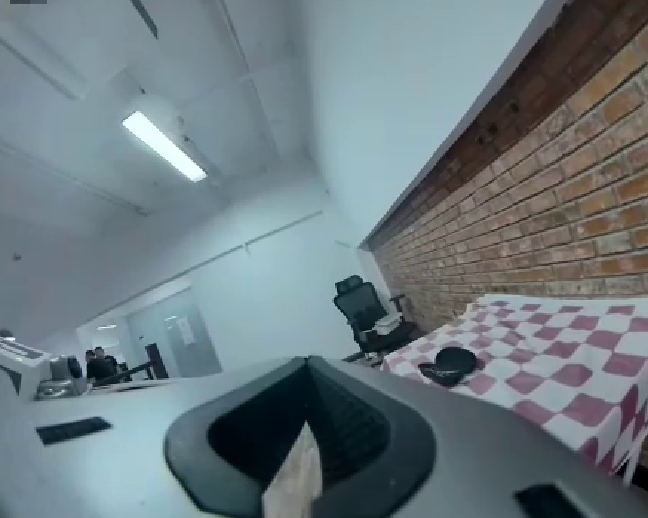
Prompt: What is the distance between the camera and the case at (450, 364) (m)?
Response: 0.62

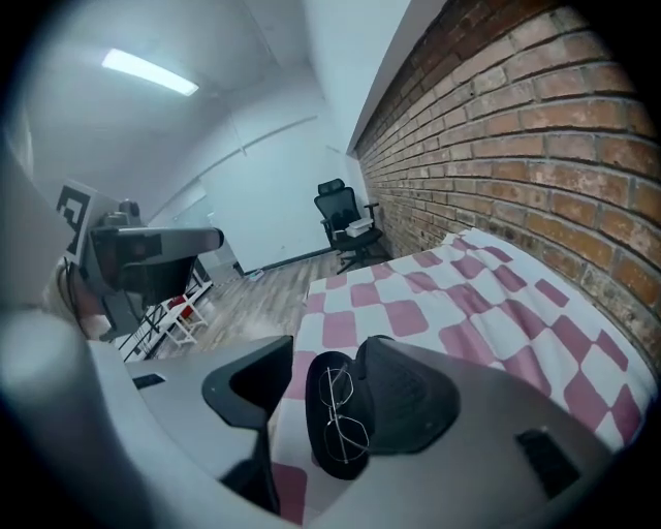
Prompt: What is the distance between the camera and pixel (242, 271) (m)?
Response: 3.02

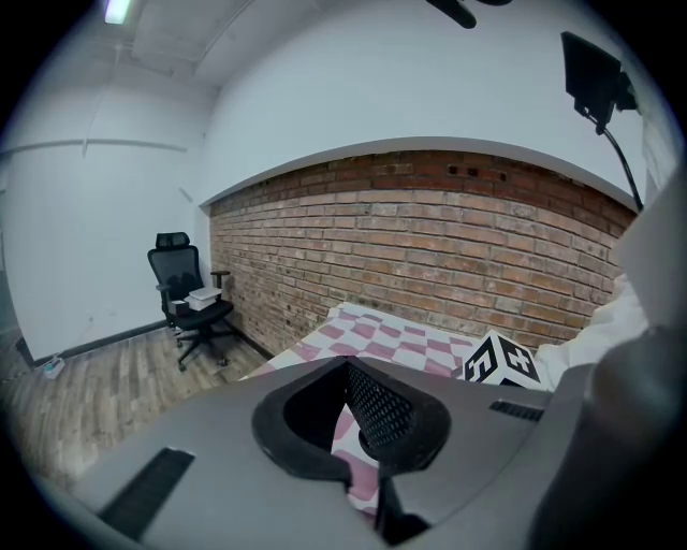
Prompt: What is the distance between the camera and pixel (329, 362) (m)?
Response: 0.10

